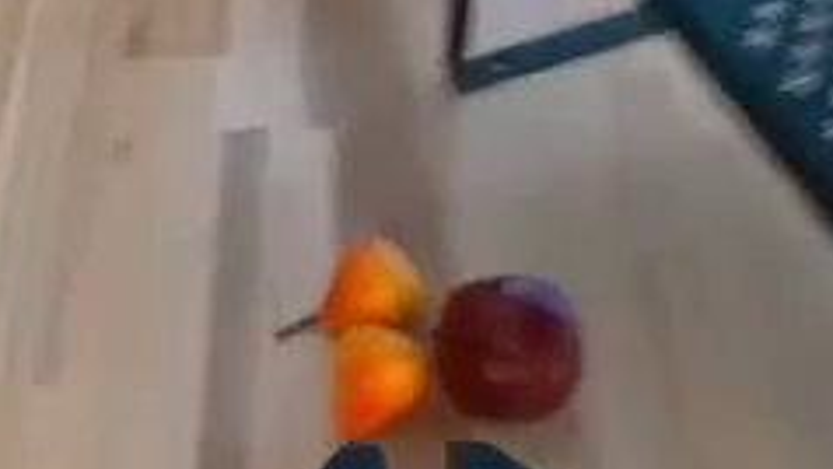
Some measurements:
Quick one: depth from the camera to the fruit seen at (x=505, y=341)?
around 0.343 meters
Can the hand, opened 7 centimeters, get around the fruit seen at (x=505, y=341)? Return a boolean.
true
